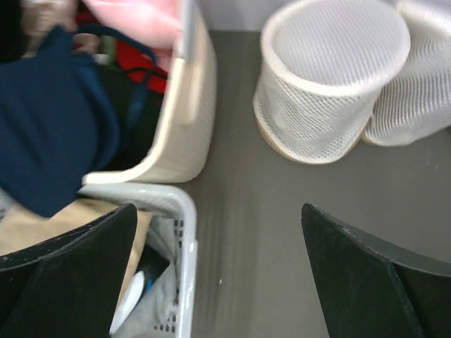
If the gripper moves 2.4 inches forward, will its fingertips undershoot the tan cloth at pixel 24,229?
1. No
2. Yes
2
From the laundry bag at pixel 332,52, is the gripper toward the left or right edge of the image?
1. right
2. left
2
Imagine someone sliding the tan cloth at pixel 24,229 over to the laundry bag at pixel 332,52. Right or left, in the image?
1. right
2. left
1
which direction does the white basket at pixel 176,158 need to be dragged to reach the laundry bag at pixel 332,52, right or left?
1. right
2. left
1
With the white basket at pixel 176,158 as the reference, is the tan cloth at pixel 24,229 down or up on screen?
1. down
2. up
1
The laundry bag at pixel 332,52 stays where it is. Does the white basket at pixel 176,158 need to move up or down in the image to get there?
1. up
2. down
1
